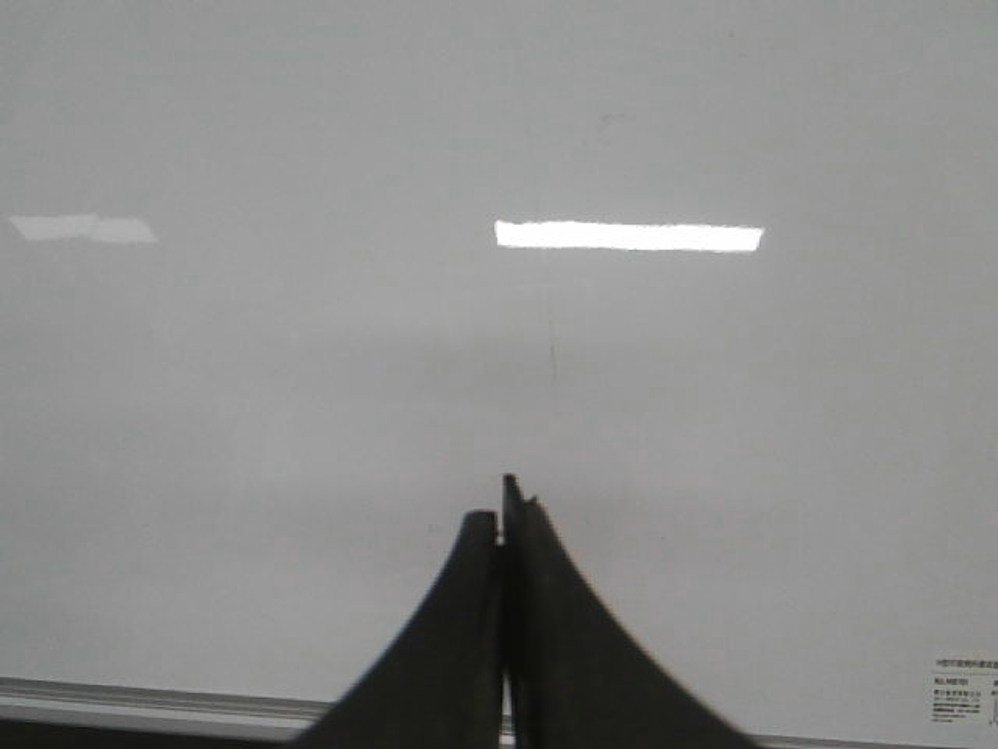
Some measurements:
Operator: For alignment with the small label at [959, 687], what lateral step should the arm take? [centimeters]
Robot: 18.1cm right.
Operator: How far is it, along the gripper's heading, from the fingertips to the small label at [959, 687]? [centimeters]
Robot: 14.5cm.
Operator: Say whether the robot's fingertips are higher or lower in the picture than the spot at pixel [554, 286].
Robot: Lower.
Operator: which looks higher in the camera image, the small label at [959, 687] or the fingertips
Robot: The fingertips.
